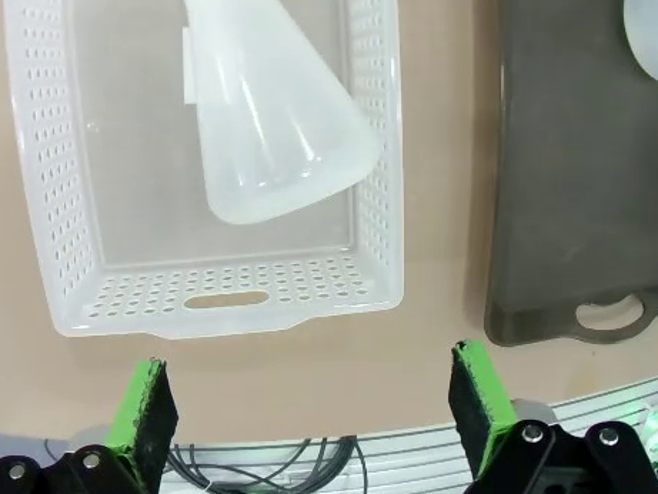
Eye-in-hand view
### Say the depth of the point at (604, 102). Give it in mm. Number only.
368

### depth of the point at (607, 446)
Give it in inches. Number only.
3.7

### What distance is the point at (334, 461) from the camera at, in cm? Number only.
61.4

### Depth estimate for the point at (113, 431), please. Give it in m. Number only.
0.107

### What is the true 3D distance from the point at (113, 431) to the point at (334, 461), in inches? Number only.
22.0

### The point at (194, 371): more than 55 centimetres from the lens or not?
nope

